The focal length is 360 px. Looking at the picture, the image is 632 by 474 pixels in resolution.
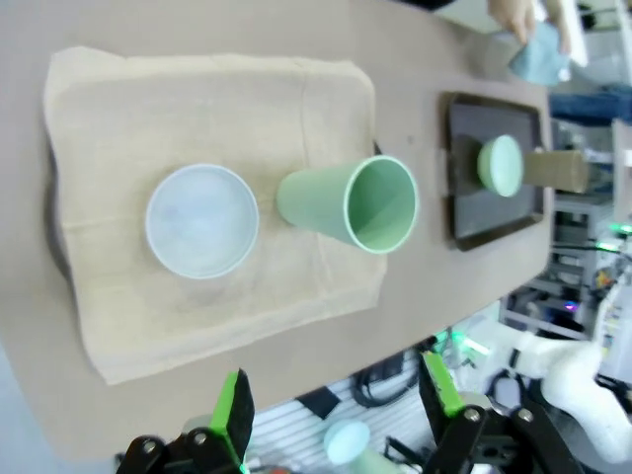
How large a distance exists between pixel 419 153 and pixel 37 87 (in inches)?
23.12

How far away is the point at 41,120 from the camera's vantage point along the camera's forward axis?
0.887 ft

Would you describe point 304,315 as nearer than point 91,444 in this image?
No

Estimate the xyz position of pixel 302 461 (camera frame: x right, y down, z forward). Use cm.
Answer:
(-2.0, 52.5, 75.9)

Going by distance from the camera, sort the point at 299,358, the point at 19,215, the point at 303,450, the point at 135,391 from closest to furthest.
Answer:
the point at 19,215 < the point at 135,391 < the point at 299,358 < the point at 303,450

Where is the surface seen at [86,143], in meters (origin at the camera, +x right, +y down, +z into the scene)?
(-0.224, -0.101, 0.300)

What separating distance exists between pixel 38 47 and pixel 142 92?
0.134 metres

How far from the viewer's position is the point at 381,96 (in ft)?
1.774

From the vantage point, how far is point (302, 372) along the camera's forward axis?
1.770ft

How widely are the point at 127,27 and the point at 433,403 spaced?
1.384 feet

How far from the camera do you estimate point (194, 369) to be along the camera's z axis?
0.435 metres

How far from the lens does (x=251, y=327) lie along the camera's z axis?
18.43 inches

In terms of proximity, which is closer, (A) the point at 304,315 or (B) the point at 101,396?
(B) the point at 101,396

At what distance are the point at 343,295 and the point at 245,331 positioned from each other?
0.554 feet

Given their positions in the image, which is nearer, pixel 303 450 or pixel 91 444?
pixel 91 444

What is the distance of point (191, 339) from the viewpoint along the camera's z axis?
16.48 inches

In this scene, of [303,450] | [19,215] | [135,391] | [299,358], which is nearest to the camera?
[19,215]

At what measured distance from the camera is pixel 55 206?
298 millimetres

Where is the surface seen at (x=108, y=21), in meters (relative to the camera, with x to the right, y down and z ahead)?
(-0.217, -0.239, 0.287)

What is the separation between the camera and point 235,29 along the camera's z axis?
378 mm

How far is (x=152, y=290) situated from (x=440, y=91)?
24.24 inches

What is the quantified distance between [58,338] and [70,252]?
0.321ft

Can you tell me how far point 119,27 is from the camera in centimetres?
29.6
